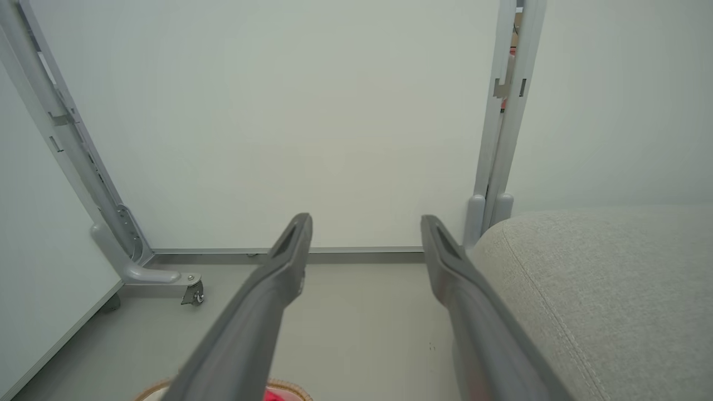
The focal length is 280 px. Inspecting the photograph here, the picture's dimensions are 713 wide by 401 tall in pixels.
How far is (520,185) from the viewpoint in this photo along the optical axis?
65.7 centimetres

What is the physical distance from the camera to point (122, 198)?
0.751 metres

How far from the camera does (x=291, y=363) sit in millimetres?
576

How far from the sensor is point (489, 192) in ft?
2.206

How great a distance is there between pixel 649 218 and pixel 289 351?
0.669 m

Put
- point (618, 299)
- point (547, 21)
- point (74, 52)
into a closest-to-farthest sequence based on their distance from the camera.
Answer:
point (618, 299) < point (547, 21) < point (74, 52)

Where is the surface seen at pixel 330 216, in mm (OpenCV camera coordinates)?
(-65, 47, 736)

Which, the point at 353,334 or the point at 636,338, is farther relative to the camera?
the point at 353,334

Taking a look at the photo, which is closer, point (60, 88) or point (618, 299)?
point (618, 299)

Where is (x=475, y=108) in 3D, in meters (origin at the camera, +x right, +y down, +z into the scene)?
(0.259, -0.195, 0.584)

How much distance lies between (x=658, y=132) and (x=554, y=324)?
632 millimetres

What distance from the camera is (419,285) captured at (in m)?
0.732

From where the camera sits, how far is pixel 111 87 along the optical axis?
602 mm

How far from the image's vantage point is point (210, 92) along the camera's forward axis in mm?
597

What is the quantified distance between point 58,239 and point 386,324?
2.457 feet

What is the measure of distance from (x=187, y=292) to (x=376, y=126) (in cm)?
64.1

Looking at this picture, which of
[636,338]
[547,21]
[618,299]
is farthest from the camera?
[547,21]

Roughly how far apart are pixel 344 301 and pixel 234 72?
597 mm

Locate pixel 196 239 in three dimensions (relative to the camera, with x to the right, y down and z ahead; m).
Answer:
(-0.468, 0.118, 0.803)

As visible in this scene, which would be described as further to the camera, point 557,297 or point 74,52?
point 74,52

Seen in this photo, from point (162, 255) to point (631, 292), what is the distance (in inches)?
44.66

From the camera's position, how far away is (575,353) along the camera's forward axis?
0.235 meters

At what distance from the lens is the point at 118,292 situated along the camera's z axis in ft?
2.563
